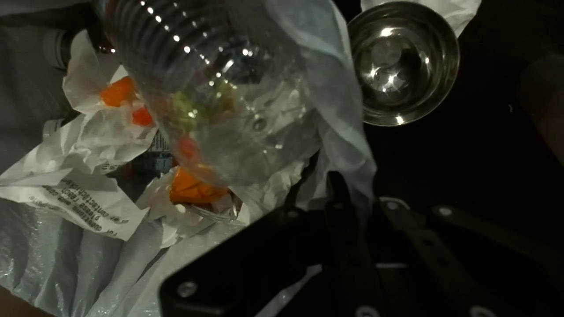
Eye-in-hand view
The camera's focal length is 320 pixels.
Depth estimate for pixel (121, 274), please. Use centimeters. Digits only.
22.1
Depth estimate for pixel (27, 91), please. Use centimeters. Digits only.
22.9
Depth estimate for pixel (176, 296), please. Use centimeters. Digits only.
8.1
